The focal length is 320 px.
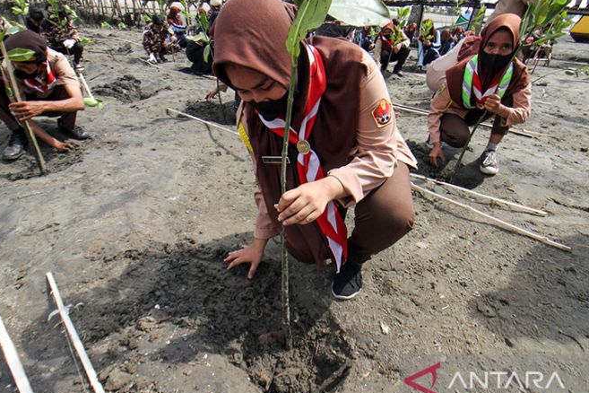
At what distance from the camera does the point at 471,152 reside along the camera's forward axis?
2987 millimetres

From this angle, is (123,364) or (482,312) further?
(482,312)

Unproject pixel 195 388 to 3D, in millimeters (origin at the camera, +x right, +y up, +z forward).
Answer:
(-347, -674, 1135)

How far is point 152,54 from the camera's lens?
7.49 meters

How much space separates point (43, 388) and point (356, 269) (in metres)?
1.28

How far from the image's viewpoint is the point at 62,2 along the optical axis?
15.3m

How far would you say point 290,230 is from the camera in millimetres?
1457

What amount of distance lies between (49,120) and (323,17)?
384 centimetres

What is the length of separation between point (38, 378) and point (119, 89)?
4387 millimetres

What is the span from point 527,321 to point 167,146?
9.50 feet

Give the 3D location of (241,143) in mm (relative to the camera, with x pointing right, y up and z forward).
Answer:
(-519, 526, 3138)

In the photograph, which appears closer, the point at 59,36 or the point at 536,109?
the point at 536,109

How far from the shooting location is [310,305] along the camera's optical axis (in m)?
1.47

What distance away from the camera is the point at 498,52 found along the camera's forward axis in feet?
7.48

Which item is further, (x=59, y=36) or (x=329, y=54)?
(x=59, y=36)

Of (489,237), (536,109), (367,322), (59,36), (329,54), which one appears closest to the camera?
(329,54)

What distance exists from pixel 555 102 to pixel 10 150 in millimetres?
6832

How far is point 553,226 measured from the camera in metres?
2.07

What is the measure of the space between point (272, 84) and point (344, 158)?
479mm

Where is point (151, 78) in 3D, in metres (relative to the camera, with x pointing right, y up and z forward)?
(-2.38, 1.96, 5.30)

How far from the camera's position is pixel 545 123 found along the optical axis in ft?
12.8

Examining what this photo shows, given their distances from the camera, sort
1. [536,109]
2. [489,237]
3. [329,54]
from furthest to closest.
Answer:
[536,109] → [489,237] → [329,54]

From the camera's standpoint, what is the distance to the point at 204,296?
58.2 inches
